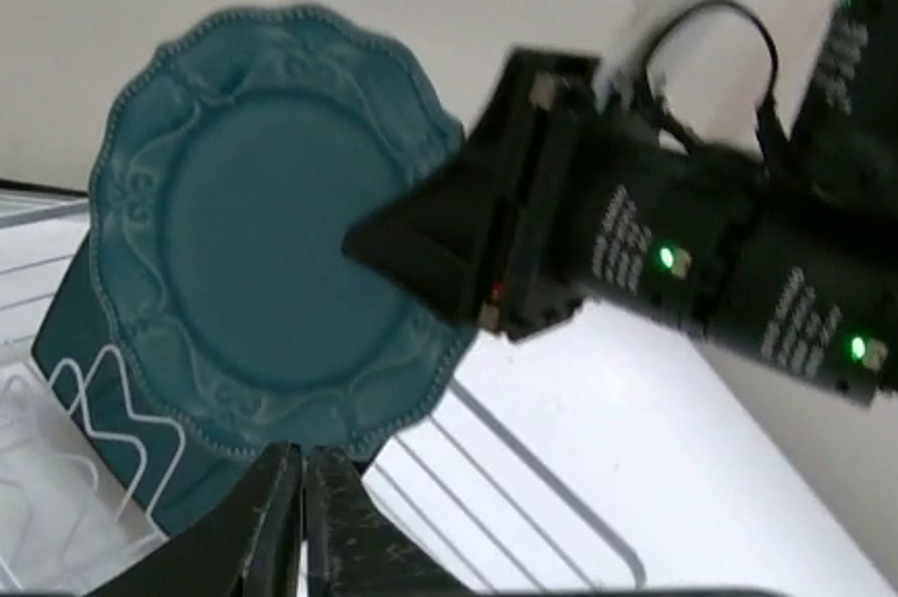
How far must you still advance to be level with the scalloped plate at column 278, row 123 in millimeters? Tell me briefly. Roughly 219mm.
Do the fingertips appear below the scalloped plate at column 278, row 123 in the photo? Yes.
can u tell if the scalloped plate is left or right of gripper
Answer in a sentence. The answer is left.
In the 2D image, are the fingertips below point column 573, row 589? No.
